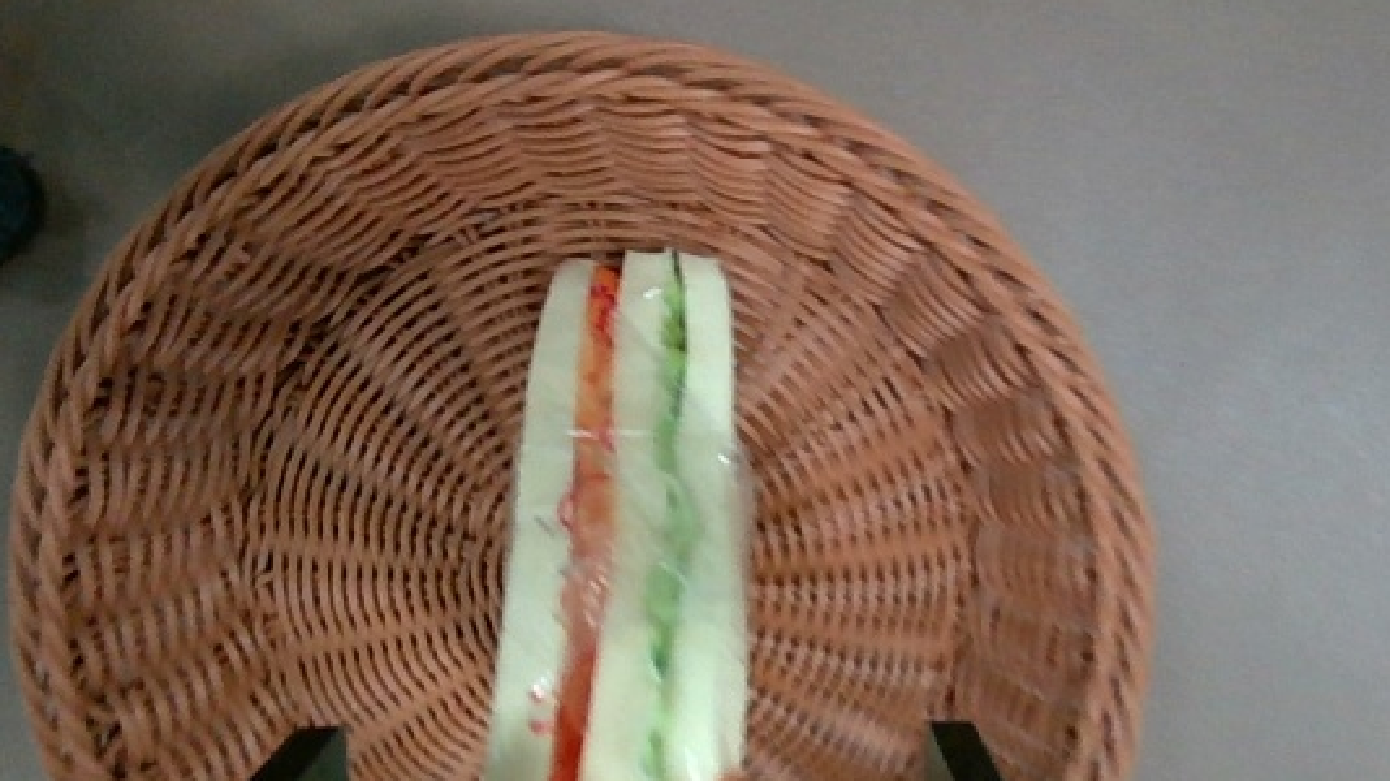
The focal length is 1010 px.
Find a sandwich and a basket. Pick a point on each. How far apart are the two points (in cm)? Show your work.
Sandwich: at (628, 550), depth ~ 23.2 cm
Basket: at (227, 482), depth ~ 27.9 cm
Difference in the image plane ~ 11.9 cm
Depth difference = 27.9 - 23.2 = 4.7 cm
Distance = sqrt(difference in the image plane**2 + depth difference**2) = sqrt(11.9**2 + 4.7**2) = 12.8 cm
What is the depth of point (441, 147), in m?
0.254
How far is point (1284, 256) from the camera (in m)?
0.300
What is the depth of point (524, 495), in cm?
23.8
